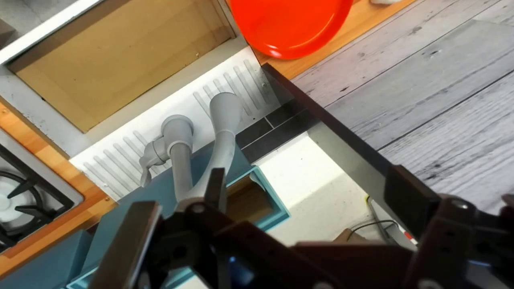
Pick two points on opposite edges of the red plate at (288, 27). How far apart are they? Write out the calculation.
Physical size ≈ 14.5 cm
Edges: (240, 29), (339, 29)
Apparent size = 339 − 240 = 99 px
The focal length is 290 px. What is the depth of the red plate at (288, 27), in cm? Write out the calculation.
Distance from the camera = focal length × physical size / apparent size = 290 × 14.5 / 99 = 42.5 cm
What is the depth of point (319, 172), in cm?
117.2
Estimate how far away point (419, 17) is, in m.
0.414
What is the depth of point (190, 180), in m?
0.362
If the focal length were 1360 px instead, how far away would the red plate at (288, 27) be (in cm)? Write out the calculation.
Distance from the camera = focal length × physical size / apparent size = 1360 × 14.5 / 99 = 199.2 cm
